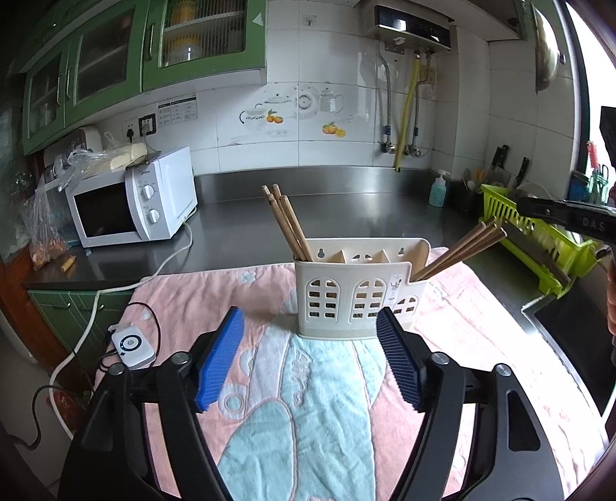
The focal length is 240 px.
Who is nearer to the camera, the pink towel at pixel (216, 292) or the steel counter at pixel (346, 215)?
The pink towel, it seems.
How much distance lies between the steel counter at pixel (346, 215) and pixel (225, 419), point to point (cm)? A rough figure will do.
My estimate is 71 cm.
Estimate the camera's range to pixel (395, 161). Report lengths in cm. A rough figure will do.
Its depth is about 99 cm.
How much more remote from the camera is pixel (445, 96) than pixel (334, 405) (cm)? A rough figure will do.
I'd say 53 cm.
What's the as-the-crow-flies distance from the pink towel at pixel (216, 292) to pixel (129, 177) (cm)? A rough figure will do.
They're about 43 cm apart.
So how far away from us is pixel (463, 97) in this picture (cm)? A rough figure will do.
71 cm, roughly.
